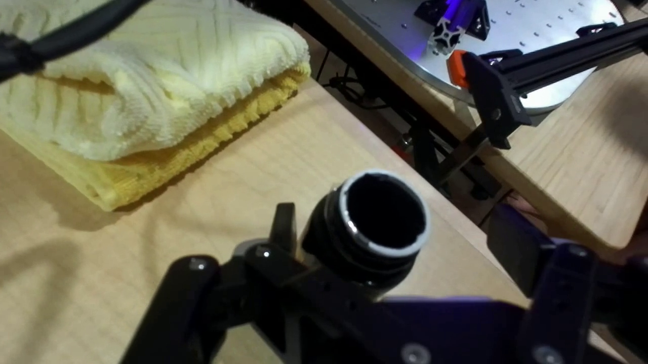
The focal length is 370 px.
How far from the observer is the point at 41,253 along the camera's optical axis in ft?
0.571

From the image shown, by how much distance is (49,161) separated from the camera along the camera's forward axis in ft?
0.633

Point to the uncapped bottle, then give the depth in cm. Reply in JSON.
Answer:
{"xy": [357, 250], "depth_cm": 13.2}

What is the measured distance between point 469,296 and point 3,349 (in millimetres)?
230

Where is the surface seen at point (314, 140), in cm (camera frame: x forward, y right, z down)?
(25.7, -0.8, -3.0)

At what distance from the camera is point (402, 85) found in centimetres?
34.0

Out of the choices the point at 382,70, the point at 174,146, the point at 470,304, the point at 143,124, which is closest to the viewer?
the point at 470,304

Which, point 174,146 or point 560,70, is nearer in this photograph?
point 174,146

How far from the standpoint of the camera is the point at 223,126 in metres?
0.220

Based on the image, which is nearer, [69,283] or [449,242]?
[69,283]

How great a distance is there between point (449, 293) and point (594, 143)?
9.73 inches

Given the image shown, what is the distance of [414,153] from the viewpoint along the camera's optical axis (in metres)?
0.379

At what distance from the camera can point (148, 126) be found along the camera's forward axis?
164mm

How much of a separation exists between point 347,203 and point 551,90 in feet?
1.056

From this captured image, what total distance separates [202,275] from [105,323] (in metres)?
0.098

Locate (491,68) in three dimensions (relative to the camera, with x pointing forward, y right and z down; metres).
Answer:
(0.301, 0.134, -0.093)

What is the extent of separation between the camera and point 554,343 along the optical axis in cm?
7.2

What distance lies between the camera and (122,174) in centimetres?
17.8
